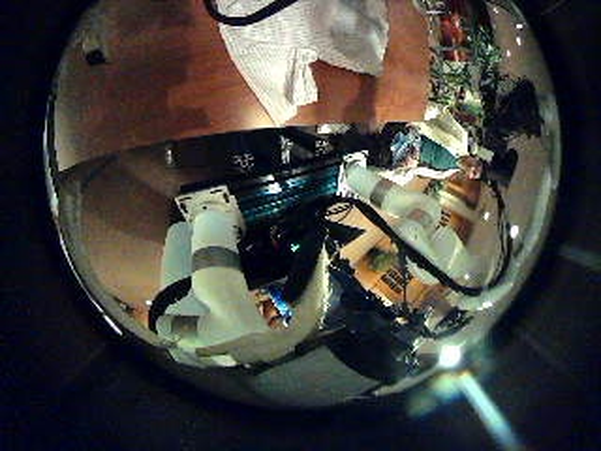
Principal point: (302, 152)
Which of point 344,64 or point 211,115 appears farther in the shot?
point 344,64

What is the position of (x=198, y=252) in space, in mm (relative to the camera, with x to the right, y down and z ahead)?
(-177, 170, 170)

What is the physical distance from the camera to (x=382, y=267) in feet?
9.508

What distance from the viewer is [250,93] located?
0.714ft

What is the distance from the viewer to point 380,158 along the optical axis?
2.715 feet

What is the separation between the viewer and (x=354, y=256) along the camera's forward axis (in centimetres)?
295.2

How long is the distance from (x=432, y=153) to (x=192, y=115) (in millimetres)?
1415

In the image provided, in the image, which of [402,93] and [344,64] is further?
[402,93]

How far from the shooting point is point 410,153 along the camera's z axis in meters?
0.890

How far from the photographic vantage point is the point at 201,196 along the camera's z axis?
0.267 meters

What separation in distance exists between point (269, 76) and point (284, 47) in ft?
0.185

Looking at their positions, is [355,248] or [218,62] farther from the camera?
[355,248]

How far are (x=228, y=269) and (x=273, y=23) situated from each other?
39.9 centimetres

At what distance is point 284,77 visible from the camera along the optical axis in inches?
9.14

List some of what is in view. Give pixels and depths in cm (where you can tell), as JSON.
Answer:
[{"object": "cloth", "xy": [310, 42], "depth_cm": 21.7}, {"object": "table", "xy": [132, 85]}]

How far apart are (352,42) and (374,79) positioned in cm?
13.2

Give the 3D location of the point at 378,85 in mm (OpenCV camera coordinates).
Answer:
(219, -193, 357)

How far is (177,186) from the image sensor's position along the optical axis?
2.556ft
